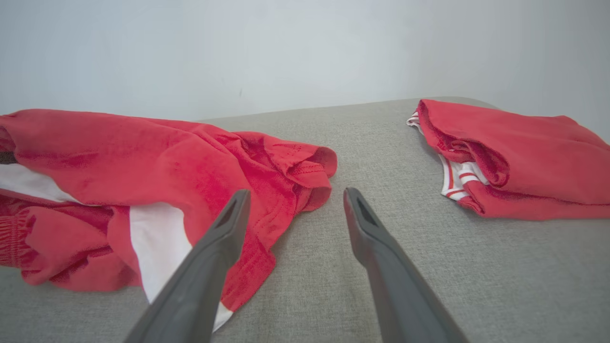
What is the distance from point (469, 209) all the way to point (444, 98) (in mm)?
350

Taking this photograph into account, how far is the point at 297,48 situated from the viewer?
0.511 meters

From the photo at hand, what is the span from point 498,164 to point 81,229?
0.323 meters

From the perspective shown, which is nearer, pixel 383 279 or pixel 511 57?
pixel 383 279

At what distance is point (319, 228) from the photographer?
7.57 inches

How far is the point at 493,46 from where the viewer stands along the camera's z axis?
0.521 meters

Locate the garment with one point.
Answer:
(143, 162)

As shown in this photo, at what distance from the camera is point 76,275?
15.9 cm

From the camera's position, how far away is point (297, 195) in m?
0.198

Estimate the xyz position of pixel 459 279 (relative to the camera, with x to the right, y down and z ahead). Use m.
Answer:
(0.102, 0.060, 0.153)

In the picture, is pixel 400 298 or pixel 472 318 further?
pixel 472 318

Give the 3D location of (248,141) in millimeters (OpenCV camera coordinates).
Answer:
(-58, -48, 235)

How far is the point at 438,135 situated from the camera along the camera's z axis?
26.0 cm

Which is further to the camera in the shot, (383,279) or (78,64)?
(78,64)

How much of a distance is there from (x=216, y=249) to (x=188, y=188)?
113mm

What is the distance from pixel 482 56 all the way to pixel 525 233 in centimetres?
55.1

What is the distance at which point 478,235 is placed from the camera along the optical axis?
17.6 cm

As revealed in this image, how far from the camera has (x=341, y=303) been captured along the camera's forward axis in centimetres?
15.0
